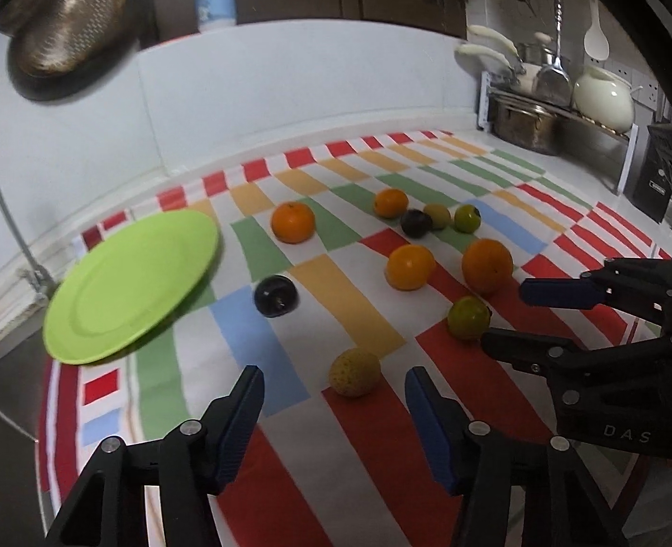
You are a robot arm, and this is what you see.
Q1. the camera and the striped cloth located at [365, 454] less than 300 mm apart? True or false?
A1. True.

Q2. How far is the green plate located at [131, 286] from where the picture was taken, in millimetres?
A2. 235 mm.

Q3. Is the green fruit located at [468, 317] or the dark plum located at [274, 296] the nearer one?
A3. The green fruit.

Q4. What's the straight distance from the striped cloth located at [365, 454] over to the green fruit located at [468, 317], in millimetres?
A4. 99 mm.

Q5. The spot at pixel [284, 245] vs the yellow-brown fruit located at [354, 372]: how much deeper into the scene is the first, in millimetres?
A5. 125 mm.

